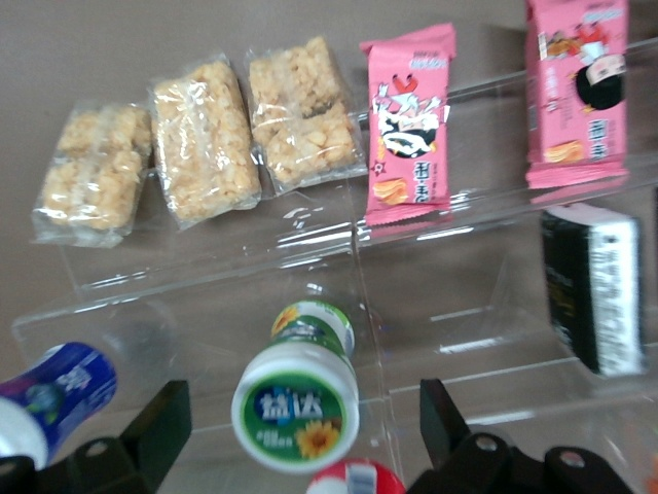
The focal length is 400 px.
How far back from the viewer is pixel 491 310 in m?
0.324

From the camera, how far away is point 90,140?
288 mm

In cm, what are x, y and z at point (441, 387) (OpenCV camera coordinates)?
(3.5, 4.6, 13.0)

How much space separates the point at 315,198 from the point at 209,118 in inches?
3.79

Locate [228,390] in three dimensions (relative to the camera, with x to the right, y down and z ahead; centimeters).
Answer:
(-9.2, 12.6, 34.8)

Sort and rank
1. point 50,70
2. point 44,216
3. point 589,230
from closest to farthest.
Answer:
point 589,230 → point 44,216 → point 50,70

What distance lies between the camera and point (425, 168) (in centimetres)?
24.7

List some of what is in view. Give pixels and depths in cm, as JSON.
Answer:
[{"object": "gum", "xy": [296, 401], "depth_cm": 16.6}, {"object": "red-lidded canister", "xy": [355, 479], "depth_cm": 17.9}]

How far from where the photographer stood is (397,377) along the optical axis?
13.35 inches

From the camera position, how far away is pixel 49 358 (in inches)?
9.29

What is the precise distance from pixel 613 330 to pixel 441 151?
132 mm

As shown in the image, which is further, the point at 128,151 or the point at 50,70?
the point at 50,70

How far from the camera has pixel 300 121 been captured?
26.7 centimetres

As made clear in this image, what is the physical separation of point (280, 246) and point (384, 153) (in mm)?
122

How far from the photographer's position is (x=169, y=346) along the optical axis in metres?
0.345

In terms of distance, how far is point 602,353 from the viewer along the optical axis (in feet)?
0.603

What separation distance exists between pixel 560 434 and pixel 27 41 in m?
0.547

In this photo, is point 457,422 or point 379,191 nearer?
point 457,422
